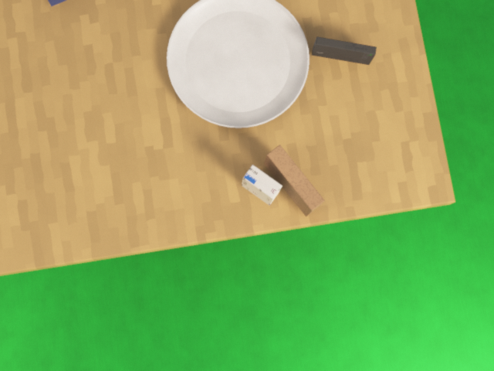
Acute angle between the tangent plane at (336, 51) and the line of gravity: 1 deg
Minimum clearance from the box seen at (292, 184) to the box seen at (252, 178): 0.009 m
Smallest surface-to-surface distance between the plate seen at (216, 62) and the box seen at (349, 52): 0.005 m
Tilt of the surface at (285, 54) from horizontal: 0 deg
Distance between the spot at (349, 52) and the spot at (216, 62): 0.169 m
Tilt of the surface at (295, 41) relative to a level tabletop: 26 deg
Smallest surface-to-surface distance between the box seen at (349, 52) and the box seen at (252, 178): 0.174 m
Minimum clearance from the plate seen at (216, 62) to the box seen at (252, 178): 0.056 m
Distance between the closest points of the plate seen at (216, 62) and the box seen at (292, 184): 0.040 m
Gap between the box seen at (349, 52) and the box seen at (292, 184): 0.139 m
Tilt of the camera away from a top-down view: 9 deg
